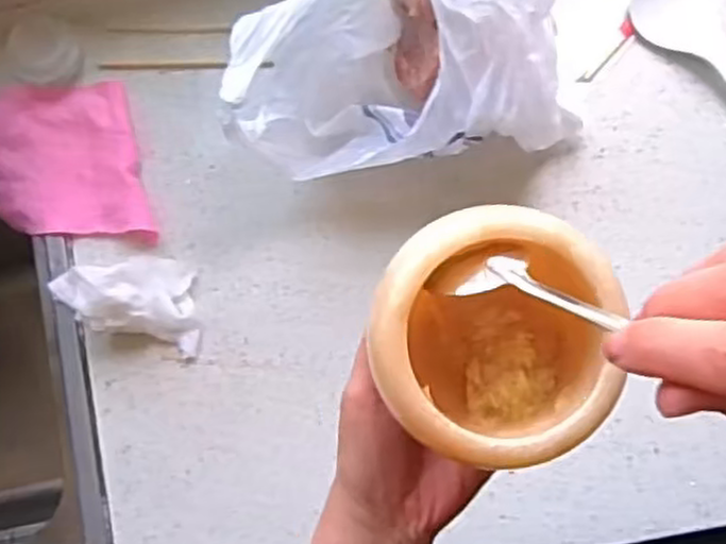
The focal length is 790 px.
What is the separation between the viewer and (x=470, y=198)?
2.239 ft

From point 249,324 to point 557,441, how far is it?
422 millimetres

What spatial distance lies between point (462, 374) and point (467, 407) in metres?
0.015

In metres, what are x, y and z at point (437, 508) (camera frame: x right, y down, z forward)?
(0.037, 0.116, 0.388)

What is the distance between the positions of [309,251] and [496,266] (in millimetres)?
406

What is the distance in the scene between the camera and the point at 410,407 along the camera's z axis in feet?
0.987

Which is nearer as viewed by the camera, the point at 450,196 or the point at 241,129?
the point at 241,129

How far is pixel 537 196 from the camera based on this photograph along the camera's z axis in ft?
2.171

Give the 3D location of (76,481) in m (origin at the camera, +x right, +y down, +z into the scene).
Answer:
(-0.245, 0.180, 0.686)

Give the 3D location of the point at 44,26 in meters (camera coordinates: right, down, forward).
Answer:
(-0.289, -0.223, 0.724)

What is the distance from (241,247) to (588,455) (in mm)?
339

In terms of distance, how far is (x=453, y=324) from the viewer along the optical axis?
0.357 meters

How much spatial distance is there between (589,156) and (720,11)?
0.168m

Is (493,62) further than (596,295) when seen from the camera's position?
Yes

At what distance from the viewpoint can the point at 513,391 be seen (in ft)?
1.119

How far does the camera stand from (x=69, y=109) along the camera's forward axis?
72.9 centimetres

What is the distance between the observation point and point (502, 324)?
34.9 cm

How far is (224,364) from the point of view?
684 mm

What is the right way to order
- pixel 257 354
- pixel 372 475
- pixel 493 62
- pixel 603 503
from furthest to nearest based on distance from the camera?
1. pixel 257 354
2. pixel 603 503
3. pixel 493 62
4. pixel 372 475

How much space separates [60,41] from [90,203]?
0.154m

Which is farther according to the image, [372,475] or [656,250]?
[656,250]

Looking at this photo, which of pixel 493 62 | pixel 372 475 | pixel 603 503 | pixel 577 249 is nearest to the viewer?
pixel 577 249

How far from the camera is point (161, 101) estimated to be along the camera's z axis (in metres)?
0.713
